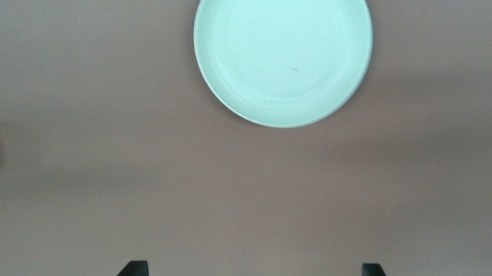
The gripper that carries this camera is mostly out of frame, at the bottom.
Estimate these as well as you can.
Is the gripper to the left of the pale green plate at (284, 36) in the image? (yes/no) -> yes
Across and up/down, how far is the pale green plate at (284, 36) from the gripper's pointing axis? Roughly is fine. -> Right by 2 centimeters, up by 16 centimeters.
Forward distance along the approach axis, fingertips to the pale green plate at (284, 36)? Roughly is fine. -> About 34 centimeters.
